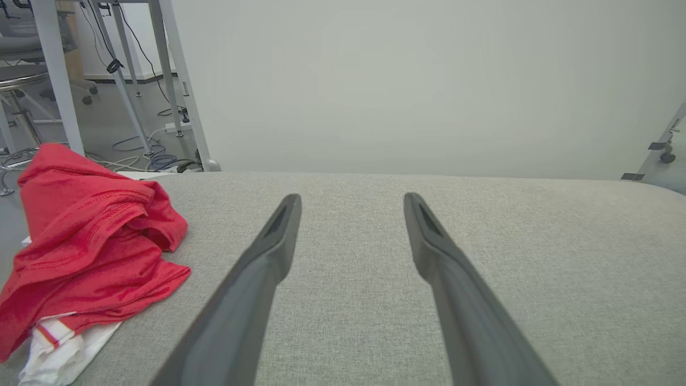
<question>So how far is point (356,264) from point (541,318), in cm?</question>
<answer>~18 cm</answer>
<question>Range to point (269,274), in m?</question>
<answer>~0.07 m</answer>
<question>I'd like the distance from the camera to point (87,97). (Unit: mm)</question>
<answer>~2035 mm</answer>
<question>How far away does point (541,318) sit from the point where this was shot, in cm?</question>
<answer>~23 cm</answer>
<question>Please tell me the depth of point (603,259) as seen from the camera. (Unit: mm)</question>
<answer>~295 mm</answer>
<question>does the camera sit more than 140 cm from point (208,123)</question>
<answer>no</answer>
